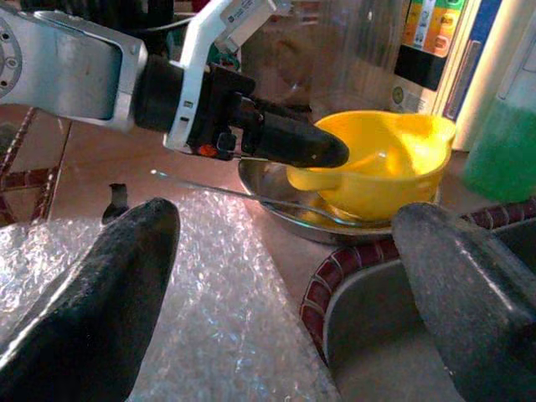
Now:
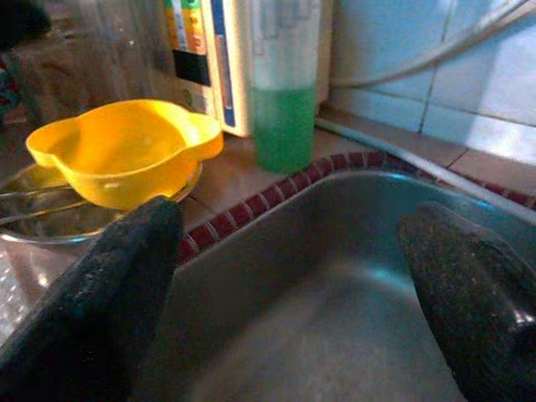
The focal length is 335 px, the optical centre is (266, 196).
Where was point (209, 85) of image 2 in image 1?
[435, 89]
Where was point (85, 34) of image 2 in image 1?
[322, 18]
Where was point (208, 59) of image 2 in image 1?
[448, 63]
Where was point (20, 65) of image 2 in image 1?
[262, 39]
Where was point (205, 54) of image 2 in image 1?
[445, 57]
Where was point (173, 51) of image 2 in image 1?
[402, 47]
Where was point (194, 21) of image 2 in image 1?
[447, 21]
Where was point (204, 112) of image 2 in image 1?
[414, 114]
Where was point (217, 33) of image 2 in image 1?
[473, 39]
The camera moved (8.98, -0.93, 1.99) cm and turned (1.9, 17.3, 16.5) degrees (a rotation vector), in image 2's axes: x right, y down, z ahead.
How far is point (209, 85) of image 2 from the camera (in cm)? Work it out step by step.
In image 1: (435, 89)
Lens distortion: small
With the camera's turn undone = (435, 89) rotated by (-1.9, -17.3, -16.5) degrees = (291, 84)
Parallax in x = 291 − 209 = 82 px
Pixels from centre = 291 − 266 = 25 px
Depth = (focal length × move right − pixels from centre × move ahead) ÷ parallax = (335 × 8.98 − 25 × 1.99) ÷ 82 = (3008.3 − 49.75) ÷ 82 = 2958.55 ÷ 82 = 36.1 cm
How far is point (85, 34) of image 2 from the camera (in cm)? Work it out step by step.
In image 1: (322, 18)
Lens distortion: small
With the camera's turn undone = (322, 18) rotated by (-1.9, -17.3, -16.5) degrees = (170, 35)
Parallax in x = 170 − 85 = 85 px
Pixels from centre = 170 − 266 = -96 px
Depth = (focal length × move right − pixels from centre × move ahead) ÷ parallax = (335 × 8.98 − (-96) × 1.99) ÷ 85 = (3008.3 − (-191.04)) ÷ 85 = 3199.34 ÷ 85 = 37.6 cm
